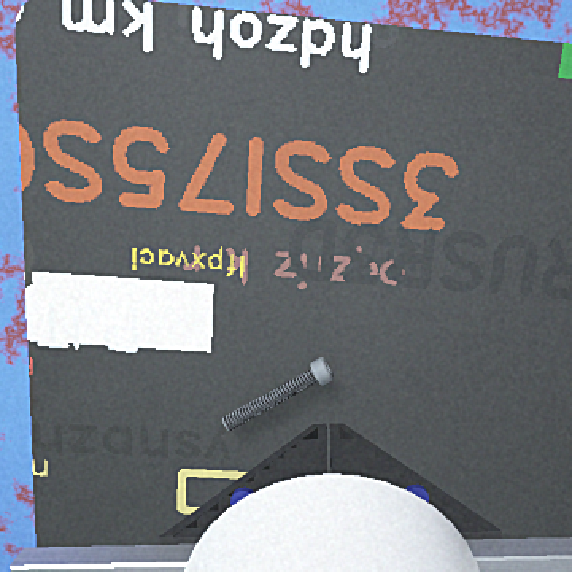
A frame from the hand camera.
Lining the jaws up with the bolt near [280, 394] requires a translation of 0.017 m left and 0.009 m up.
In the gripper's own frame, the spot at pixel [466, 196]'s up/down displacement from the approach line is 0.079 m up.
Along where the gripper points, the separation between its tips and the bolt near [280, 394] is 0.013 m.
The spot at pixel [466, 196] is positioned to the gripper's right.
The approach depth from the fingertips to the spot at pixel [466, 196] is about 0.023 m.
